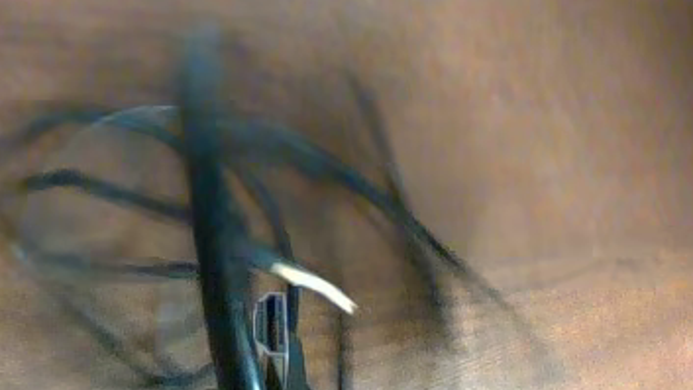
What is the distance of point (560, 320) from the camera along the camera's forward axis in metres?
0.484

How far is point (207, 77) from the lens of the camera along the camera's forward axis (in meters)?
0.311

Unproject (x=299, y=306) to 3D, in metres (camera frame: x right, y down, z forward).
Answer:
(-0.024, 0.056, 0.320)

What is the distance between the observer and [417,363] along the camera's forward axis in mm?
371

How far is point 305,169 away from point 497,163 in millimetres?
183

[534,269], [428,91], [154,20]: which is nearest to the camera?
[154,20]

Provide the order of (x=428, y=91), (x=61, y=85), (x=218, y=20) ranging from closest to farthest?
1. (x=61, y=85)
2. (x=218, y=20)
3. (x=428, y=91)

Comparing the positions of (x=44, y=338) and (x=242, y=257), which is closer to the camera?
(x=44, y=338)

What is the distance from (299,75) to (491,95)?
0.612 ft

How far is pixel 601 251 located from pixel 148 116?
0.408 metres

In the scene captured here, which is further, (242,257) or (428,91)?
(428,91)

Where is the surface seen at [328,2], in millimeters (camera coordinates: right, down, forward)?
(-12, -116, 385)

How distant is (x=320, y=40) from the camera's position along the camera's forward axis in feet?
1.223

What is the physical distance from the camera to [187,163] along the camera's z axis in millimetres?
294

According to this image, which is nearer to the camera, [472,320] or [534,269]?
[472,320]

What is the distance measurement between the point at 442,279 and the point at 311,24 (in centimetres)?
17.4

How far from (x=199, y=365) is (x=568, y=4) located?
19.41 inches

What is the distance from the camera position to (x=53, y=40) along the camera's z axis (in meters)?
0.261

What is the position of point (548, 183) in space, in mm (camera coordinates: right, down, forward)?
(155, -9, 515)

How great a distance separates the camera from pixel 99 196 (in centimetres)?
26.0

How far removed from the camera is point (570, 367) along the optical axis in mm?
481

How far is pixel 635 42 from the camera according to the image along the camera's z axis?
27.49 inches

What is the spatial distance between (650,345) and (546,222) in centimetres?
17.3
